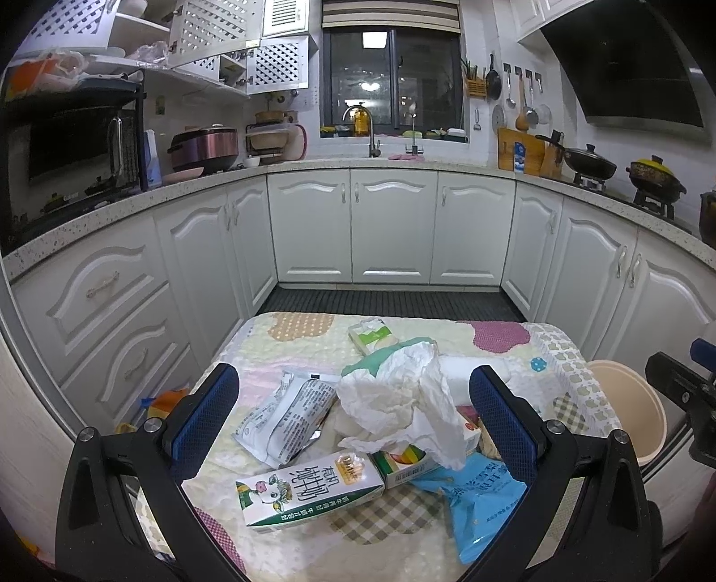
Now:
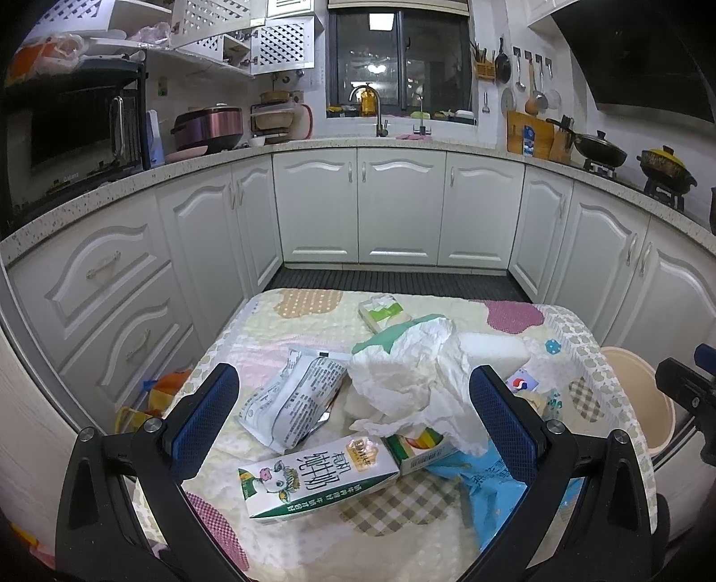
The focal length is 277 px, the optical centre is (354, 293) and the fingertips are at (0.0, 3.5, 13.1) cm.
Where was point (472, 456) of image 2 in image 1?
[453, 471]
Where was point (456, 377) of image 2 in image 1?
[437, 398]
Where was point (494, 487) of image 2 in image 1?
[472, 499]
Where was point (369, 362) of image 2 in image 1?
[356, 385]
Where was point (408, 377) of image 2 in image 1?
[393, 398]
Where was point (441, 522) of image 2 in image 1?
[426, 531]
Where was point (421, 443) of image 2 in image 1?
[405, 459]
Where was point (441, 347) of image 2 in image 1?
[423, 370]
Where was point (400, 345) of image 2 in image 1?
[385, 368]
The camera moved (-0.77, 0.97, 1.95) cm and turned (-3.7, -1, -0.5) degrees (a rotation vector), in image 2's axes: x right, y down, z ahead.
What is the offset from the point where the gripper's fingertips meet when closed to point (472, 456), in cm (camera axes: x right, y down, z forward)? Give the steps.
Match in image 1: (453, 471)
Lens distortion: too large to triangulate
Estimated depth ≈ 18.8 cm
Right of the camera ≈ 10.0 cm
Down from the camera ≈ 13.8 cm
Offset = (right, down, depth) − fingertips = (10.0, 13.8, 18.8) − (0.0, 3.5, 13.1) = (10.0, 10.3, 5.7) cm
Between the fingers? no
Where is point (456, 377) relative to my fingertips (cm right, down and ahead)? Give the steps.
Match in image 1: (437, 398)
Lens distortion: too large to triangulate
Estimated depth ≈ 20.5 cm
Right of the camera ≈ 8.3 cm
Down from the camera ≈ 6.8 cm
Offset = (right, down, depth) − fingertips = (8.3, 6.8, 20.5) − (0.0, 3.5, 13.1) = (8.3, 3.3, 7.4) cm
Between the fingers? no
